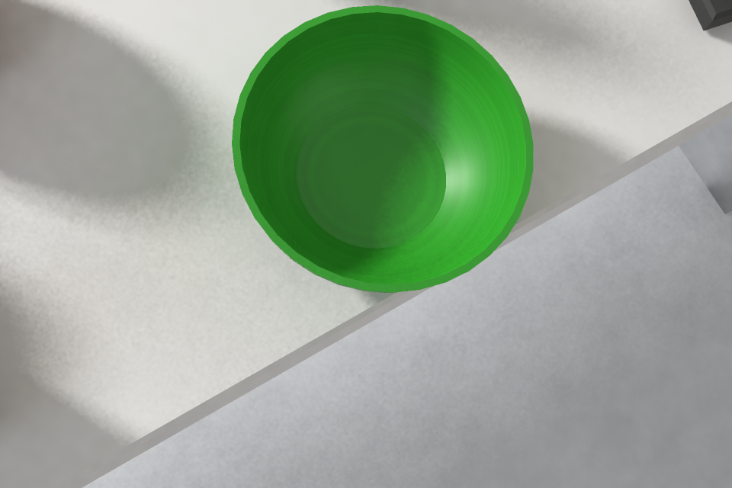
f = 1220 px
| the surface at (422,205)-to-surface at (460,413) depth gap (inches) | 26 |
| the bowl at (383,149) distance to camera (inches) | 20 |
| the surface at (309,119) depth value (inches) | 20 |
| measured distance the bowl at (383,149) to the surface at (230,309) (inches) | 4 |
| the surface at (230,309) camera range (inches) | 19 |
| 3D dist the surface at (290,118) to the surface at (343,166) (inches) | 1 |
